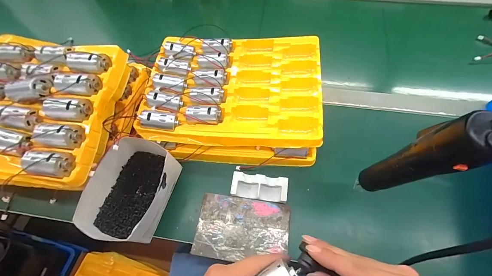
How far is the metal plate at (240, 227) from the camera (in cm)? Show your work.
Edges: (196, 227), (289, 227)
Actual size: about 15.1 cm
Apparent size = 289 - 196 = 93 px
Focal length: about 240 px
Depth = focal length * actual size / apparent size = 240 * 15.1 / 93 = 39.0 cm
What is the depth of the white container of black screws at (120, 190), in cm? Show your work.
Edges: (149, 141), (105, 241)
Actual size: about 18.0 cm
Apparent size = sqrt((149 - 105)^2 + (241 - 141)^2) = 109 px
Depth = focal length * actual size / apparent size = 240 * 18.0 / 109 = 39.6 cm
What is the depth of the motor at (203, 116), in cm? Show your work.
Edges: (184, 114), (221, 115)
Actual size: about 6.6 cm
Apparent size = sqrt((221 - 184)^2 + (115 - 114)^2) = 37 px
Depth = focal length * actual size / apparent size = 240 * 6.6 / 37 = 42.8 cm
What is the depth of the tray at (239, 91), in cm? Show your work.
Edges: (133, 123), (323, 122)
Actual size: about 36.3 cm
Apparent size = sqrt((323 - 133)^2 + (123 - 122)^2) = 190 px
Depth = focal length * actual size / apparent size = 240 * 36.3 / 190 = 45.9 cm
